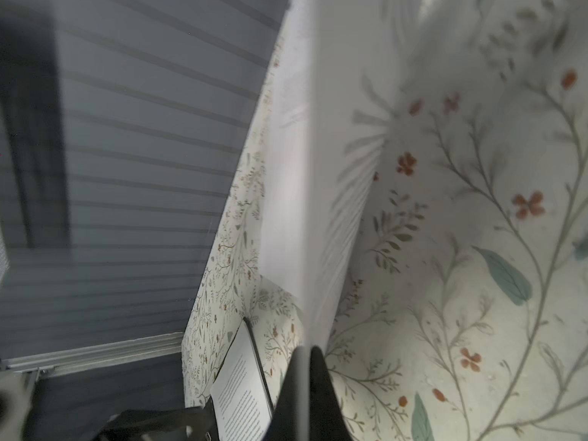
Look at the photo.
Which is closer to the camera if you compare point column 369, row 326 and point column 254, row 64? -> point column 369, row 326
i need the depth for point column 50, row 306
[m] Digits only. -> 0.657
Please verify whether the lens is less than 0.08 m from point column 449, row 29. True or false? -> false
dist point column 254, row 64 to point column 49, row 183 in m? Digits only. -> 0.405
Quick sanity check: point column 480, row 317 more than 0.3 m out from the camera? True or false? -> false
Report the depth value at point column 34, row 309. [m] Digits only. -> 0.644
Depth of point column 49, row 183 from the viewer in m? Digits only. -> 0.471
